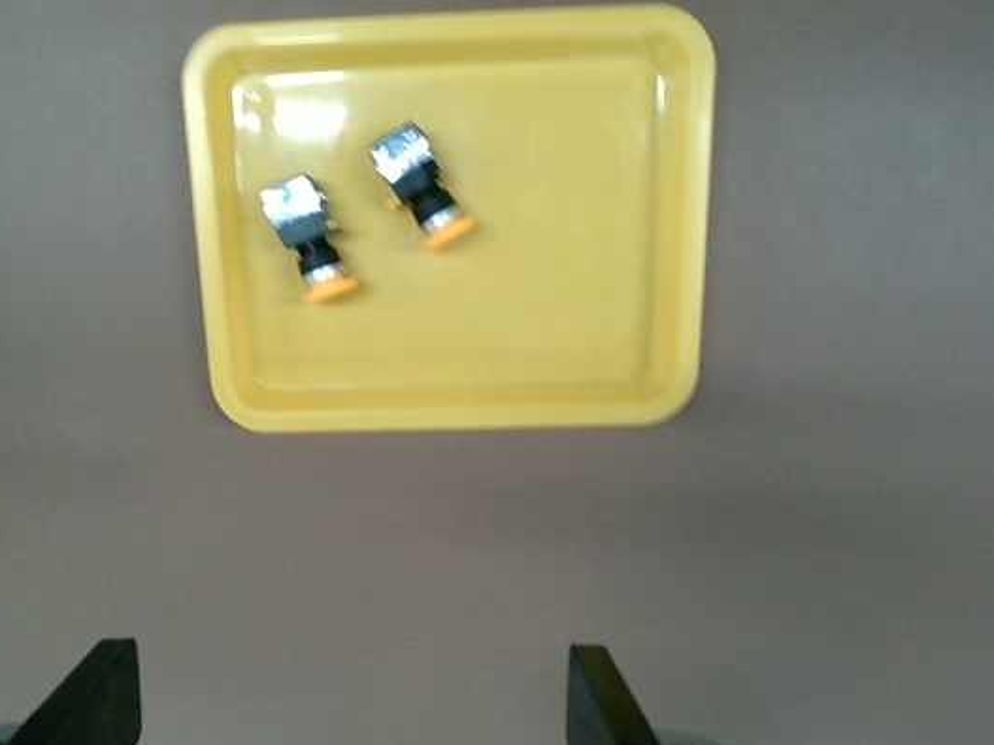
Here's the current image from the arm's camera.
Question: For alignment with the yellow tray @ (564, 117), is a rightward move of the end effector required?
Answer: yes

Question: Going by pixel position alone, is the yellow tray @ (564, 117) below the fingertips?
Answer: no

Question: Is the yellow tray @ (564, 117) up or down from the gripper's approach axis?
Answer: up

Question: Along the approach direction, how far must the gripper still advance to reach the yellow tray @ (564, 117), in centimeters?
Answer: roughly 34.0 centimeters

